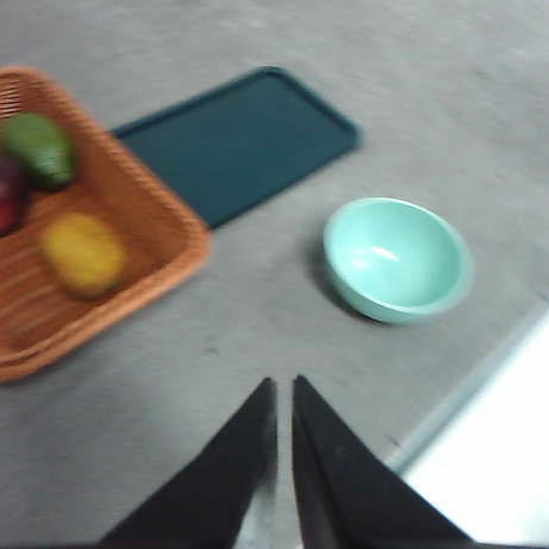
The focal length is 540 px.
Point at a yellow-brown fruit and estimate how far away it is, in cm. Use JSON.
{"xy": [83, 254], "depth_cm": 41.5}
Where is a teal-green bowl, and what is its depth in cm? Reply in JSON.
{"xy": [396, 261], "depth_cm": 50.5}
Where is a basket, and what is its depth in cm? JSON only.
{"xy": [171, 261], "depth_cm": 45.1}
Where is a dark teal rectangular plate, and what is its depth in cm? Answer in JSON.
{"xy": [238, 142], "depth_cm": 58.7}
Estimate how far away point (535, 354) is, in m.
0.48
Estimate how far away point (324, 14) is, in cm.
77.2
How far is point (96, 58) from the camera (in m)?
0.65
